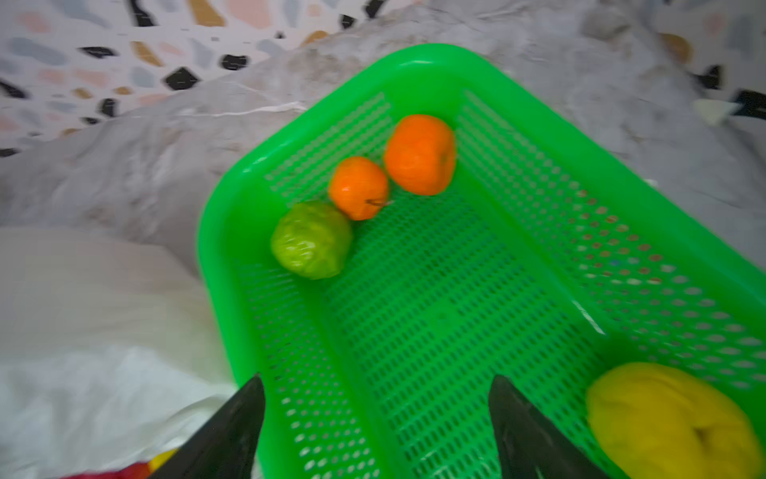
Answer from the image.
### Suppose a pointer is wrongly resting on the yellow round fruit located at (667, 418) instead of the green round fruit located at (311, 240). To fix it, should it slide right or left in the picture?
left

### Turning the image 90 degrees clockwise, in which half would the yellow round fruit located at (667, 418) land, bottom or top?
bottom

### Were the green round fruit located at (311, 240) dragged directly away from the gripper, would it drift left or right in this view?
left

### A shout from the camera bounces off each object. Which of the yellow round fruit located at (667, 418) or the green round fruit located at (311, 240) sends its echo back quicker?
the yellow round fruit

